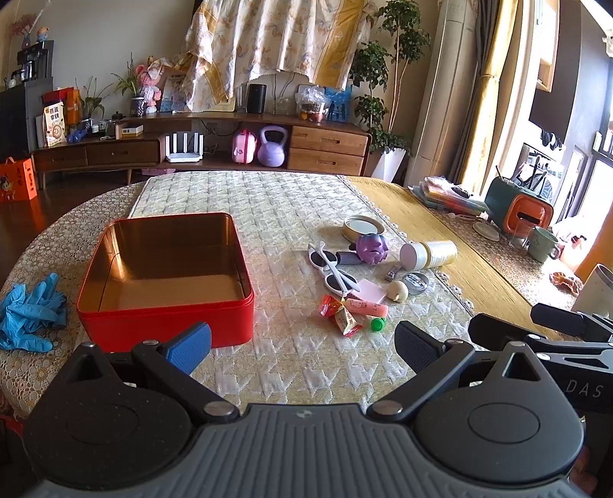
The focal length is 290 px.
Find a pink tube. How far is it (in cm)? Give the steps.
Position in the image: (356, 307)
Edge pixels: (344, 304), (387, 311)
Size in pixels = √((387 − 344)² + (311 − 304)²) = 44 px
True size ≈ 5.4 cm
Distance = focal length × true size ÷ size in pixels = 290 × 5.4 ÷ 44 = 35.6 cm
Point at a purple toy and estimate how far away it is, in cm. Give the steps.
Position in the image: (371, 246)
Edge pixels: (360, 236), (383, 259)
Size in pixels = √((383 − 360)² + (259 − 236)²) = 33 px
True size ≈ 5.0 cm
Distance = focal length × true size ÷ size in pixels = 290 × 5.0 ÷ 33 = 43.9 cm
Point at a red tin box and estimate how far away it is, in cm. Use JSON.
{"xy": [158, 275], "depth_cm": 34.8}
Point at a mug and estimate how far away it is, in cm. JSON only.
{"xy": [543, 243], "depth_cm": 55.8}
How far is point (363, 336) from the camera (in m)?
0.320
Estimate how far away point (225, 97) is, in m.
1.634
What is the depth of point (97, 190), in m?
1.536
